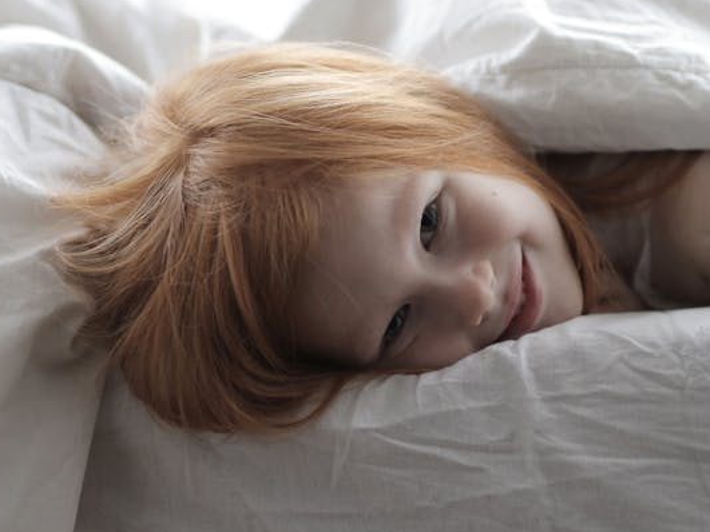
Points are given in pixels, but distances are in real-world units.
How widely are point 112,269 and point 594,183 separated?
324mm

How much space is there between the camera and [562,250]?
0.80m

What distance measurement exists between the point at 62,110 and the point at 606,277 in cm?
37

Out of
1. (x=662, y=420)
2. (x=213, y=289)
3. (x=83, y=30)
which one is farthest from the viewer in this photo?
(x=83, y=30)

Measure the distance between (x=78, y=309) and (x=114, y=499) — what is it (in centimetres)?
10

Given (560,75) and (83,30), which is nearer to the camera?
(560,75)

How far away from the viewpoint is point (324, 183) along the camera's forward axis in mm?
735

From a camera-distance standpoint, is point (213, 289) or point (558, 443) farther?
point (213, 289)

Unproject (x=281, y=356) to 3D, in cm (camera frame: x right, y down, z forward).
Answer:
(-4, 5, 76)

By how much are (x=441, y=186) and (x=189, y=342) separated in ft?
0.58

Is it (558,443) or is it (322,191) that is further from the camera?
(322,191)

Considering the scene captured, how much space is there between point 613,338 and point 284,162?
8.6 inches

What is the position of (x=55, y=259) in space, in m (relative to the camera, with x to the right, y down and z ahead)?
(-0.16, 0.00, 0.71)

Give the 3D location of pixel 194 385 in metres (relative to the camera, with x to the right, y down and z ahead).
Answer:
(-0.08, 0.06, 0.67)

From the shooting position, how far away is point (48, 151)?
2.58 feet

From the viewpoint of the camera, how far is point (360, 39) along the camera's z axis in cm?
93

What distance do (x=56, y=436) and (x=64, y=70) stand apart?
28 centimetres

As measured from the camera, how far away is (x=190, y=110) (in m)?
0.80

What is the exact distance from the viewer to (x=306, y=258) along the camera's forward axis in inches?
28.8

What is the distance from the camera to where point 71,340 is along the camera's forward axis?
69cm

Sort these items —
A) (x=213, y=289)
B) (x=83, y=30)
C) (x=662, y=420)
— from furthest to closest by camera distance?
(x=83, y=30)
(x=213, y=289)
(x=662, y=420)

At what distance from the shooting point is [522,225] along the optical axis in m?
0.78

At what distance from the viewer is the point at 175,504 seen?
26.0 inches
